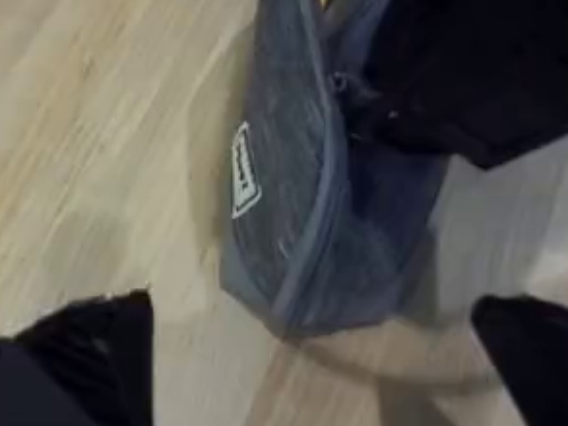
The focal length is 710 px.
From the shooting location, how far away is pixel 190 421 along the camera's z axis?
0.288m

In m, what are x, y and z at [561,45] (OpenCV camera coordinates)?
(0.075, -0.046, 0.216)

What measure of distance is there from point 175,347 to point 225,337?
2.2cm

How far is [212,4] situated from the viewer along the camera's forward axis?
393 millimetres

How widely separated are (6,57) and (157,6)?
0.087m

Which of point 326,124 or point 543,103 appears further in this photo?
point 326,124

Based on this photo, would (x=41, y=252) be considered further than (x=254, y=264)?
Yes

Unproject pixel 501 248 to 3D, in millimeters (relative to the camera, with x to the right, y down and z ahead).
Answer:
(97, 17, 345)

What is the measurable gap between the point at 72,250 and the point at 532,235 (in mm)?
212

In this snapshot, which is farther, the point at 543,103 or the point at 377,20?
the point at 377,20

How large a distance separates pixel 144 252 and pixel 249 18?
0.149m

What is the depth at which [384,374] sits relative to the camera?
0.309 m

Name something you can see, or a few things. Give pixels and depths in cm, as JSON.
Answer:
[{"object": "bag", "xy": [307, 192], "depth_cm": 26.4}]

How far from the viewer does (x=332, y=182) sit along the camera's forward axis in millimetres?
254

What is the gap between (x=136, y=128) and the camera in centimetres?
35.1

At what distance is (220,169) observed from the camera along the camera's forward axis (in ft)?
1.135

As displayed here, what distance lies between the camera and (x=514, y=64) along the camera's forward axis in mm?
224

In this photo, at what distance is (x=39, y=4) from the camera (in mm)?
381
